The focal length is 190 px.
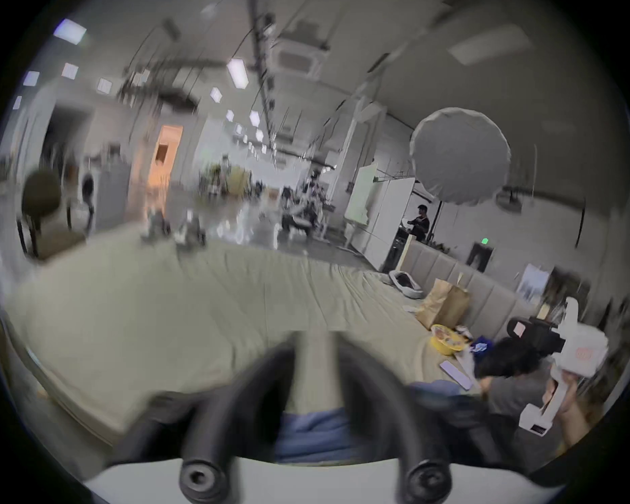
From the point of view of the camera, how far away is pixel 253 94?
5.50m

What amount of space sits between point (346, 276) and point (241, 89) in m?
8.20

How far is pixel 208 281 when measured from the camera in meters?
0.64

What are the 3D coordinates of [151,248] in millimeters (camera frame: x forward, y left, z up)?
(691, 771, 16)

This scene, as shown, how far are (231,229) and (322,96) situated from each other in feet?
20.19

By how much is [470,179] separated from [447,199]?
0.28 meters

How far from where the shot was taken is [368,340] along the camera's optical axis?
0.62 m

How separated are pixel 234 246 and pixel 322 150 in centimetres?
720.3

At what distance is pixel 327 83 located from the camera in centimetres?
493.4

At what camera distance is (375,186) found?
4.29 metres

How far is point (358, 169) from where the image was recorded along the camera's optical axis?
6.04 metres

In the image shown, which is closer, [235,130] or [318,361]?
[318,361]

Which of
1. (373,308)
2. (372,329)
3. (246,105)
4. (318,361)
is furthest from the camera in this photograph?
(246,105)

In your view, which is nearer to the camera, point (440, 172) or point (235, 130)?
point (440, 172)

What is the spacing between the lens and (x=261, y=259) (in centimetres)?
103.1

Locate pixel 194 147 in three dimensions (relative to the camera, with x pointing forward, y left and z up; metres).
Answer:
(5.284, 4.304, 3.722)

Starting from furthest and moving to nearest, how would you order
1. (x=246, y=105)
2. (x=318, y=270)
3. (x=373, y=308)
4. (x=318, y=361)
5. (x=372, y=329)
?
(x=246, y=105) > (x=318, y=270) > (x=373, y=308) > (x=372, y=329) > (x=318, y=361)

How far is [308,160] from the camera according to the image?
23.364ft

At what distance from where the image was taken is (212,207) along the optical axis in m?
4.55

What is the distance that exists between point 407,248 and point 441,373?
111.4 cm

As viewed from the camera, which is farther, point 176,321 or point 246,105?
point 246,105

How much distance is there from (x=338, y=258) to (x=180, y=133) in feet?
22.96

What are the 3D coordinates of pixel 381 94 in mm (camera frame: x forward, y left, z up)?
(4618, -2150, 5168)
